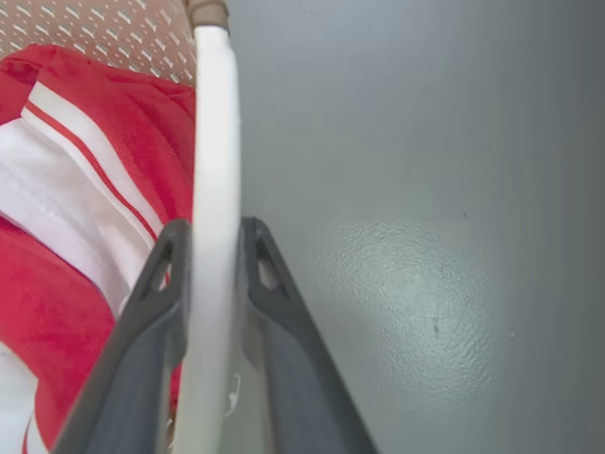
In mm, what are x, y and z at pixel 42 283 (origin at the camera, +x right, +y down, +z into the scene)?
(-94, 22, 151)

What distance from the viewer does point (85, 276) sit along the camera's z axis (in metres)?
0.16

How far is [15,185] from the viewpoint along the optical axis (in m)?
0.16

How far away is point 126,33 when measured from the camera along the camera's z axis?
18.1 centimetres

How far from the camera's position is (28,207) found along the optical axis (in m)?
0.16

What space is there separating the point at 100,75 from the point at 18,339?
0.379 feet

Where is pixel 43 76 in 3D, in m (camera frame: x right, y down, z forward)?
(-0.111, -0.065, 0.175)

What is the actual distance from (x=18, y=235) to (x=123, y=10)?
10.1cm

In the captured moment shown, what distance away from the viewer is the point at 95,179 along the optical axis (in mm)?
169

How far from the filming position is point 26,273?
15.1cm

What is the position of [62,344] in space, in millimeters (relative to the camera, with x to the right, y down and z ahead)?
(-83, 42, 147)

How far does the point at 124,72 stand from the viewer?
19.7 centimetres

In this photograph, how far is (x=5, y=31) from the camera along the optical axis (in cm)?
19.0

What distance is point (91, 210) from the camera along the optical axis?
0.559 feet
